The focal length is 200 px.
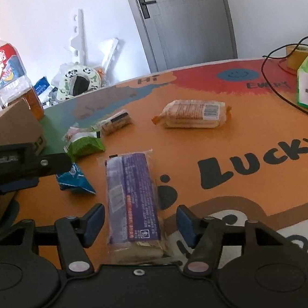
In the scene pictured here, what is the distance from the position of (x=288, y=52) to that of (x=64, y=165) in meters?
0.533

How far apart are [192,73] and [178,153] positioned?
11.79 inches

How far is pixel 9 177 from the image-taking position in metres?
0.105

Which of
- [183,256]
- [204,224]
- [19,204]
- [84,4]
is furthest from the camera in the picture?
[84,4]

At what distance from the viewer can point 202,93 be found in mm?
354

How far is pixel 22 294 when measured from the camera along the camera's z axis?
3.5 cm

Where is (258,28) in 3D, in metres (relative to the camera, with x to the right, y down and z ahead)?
(0.763, -0.894, 1.098)

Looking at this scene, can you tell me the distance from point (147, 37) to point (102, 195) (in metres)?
1.838

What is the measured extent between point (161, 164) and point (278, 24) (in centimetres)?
122.9

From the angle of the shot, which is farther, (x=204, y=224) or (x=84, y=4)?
(x=84, y=4)

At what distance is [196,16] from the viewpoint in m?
1.527

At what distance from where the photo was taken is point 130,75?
6.202ft

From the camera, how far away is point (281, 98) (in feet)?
0.894

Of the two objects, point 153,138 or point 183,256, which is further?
point 153,138

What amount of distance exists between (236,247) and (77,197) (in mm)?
176

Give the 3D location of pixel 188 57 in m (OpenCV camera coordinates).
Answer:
(0.341, -0.935, 1.782)

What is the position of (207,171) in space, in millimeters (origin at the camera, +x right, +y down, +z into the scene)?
(56, 18, 204)

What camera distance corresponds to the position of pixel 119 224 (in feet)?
0.407

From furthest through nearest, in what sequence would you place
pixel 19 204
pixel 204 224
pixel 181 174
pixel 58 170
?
pixel 19 204
pixel 181 174
pixel 58 170
pixel 204 224

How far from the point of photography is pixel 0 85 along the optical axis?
1.304 ft

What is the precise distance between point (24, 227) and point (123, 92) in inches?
16.74

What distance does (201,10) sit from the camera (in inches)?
58.43
